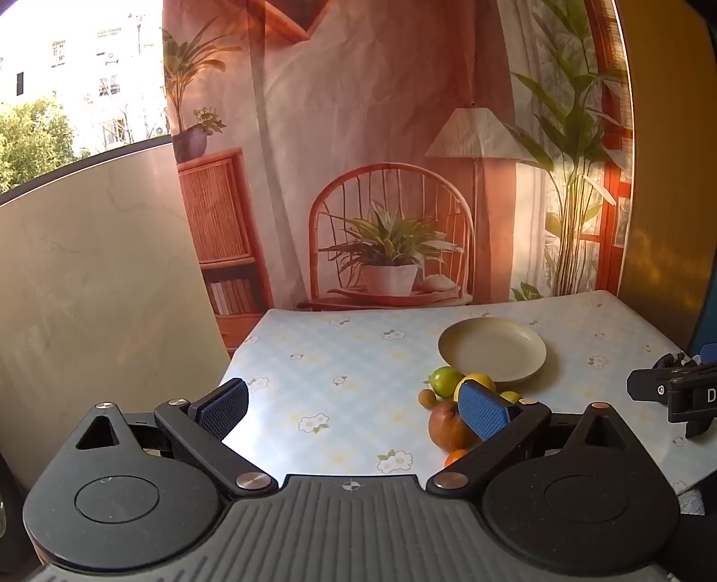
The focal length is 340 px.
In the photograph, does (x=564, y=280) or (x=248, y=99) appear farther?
(x=564, y=280)

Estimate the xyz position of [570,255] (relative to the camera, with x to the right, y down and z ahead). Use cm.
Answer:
(59.1, -12.9, 76.1)

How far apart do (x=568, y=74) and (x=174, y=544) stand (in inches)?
37.83

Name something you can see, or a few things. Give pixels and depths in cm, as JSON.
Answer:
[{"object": "apple", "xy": [446, 428], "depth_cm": 37.2}, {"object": "plate", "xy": [493, 349], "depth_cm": 56.0}]

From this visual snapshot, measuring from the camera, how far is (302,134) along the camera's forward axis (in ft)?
2.269

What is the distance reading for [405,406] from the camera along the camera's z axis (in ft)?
1.567

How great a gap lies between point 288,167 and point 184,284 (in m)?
0.566

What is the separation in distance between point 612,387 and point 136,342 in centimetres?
124.0

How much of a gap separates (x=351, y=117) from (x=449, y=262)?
0.419m

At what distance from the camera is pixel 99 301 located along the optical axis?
80.5cm

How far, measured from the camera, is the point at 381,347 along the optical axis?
0.623 metres

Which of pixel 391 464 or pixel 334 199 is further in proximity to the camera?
pixel 334 199

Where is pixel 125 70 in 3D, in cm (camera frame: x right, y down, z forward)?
(-210.5, -216.5, 201.2)

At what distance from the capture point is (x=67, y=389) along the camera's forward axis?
0.741 m

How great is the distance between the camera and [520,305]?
701 mm

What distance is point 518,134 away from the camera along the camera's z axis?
641 mm

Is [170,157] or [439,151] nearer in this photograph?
[439,151]

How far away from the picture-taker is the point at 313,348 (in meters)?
0.648
